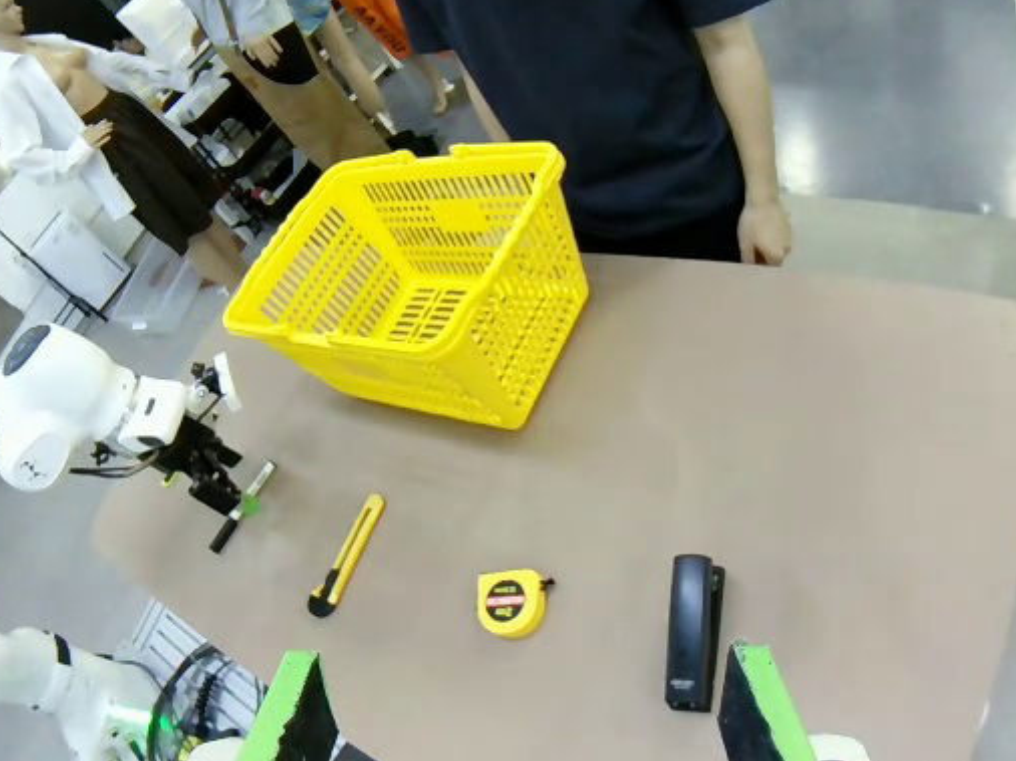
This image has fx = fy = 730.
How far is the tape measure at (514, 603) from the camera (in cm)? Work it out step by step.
Physical size ≈ 6.0 cm
Edges: (478, 603), (545, 603)
Apparent size = 545 - 478 = 67 px
Depth = focal length * physical size / apparent size = 730 * 6.0 / 67 = 65.4 cm
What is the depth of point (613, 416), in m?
0.702
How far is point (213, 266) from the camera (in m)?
2.386
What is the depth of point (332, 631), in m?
0.719
